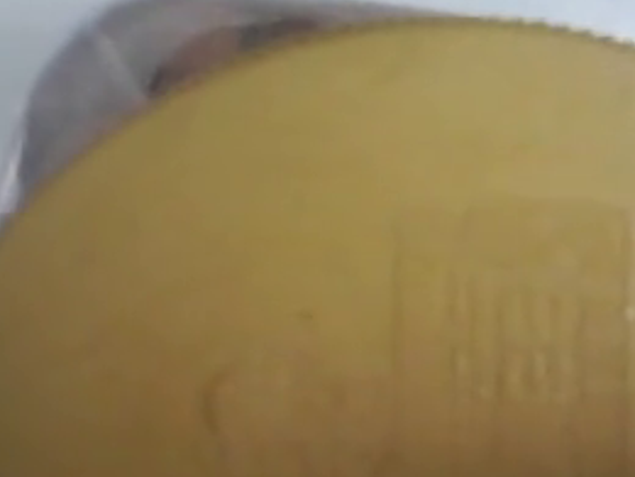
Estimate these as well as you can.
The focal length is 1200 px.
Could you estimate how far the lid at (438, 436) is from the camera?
I'd say 8.0 centimeters.

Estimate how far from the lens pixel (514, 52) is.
Around 7.9 centimeters.

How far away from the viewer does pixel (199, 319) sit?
Its depth is about 8.0 centimeters.

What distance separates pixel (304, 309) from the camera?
It's roughly 8.0 centimeters from the lens.

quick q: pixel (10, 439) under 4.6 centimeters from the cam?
no

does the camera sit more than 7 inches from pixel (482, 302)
no

